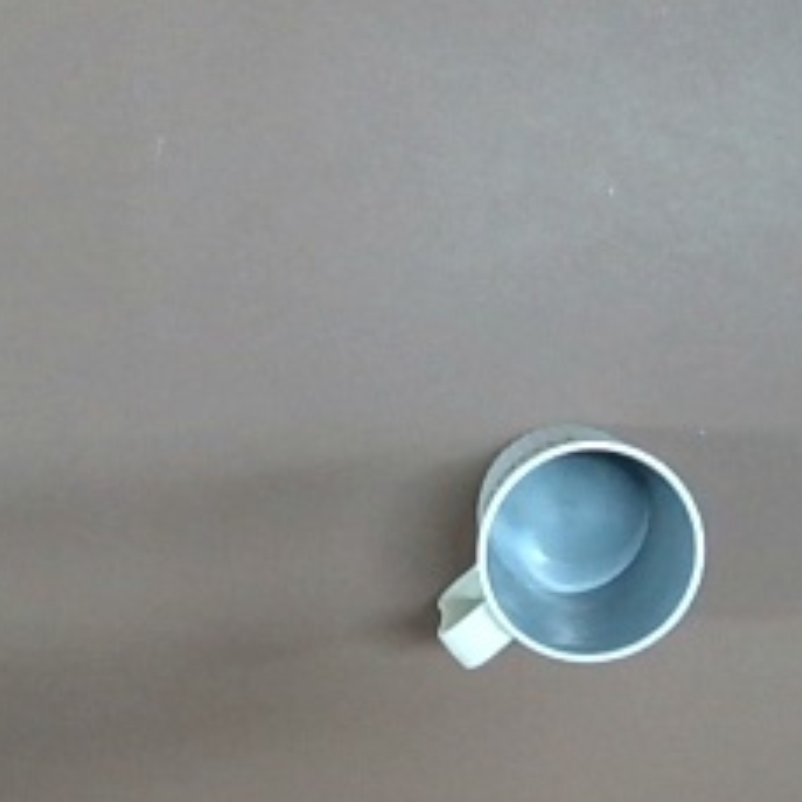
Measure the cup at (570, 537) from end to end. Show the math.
Physical size ≈ 9.4 cm
Edge pixels: (570, 429), (570, 660)
Size in the image = 660 - 429 = 231 px
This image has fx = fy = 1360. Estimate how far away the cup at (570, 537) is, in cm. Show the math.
Depth = focal length · physical size / size in the image = 1360 · 9.4 / 231 = 55.3 cm
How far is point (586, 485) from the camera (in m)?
0.591
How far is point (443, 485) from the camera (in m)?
0.597
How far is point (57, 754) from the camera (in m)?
0.617
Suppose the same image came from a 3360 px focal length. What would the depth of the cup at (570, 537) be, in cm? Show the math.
Depth = focal length · physical size / size in the image = 3360 · 9.4 / 231 = 136.7 cm
